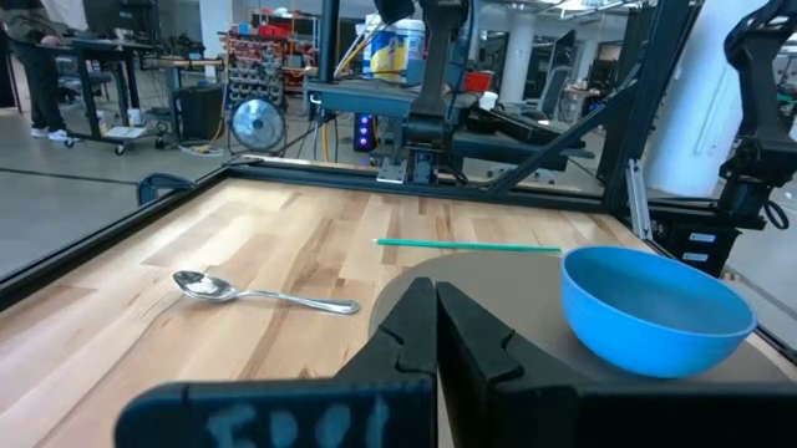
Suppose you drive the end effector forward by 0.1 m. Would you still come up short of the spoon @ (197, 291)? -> yes
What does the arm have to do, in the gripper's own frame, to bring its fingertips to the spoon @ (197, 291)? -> You'd move 0.187 m left, 0.115 m down and 0.209 m forward.
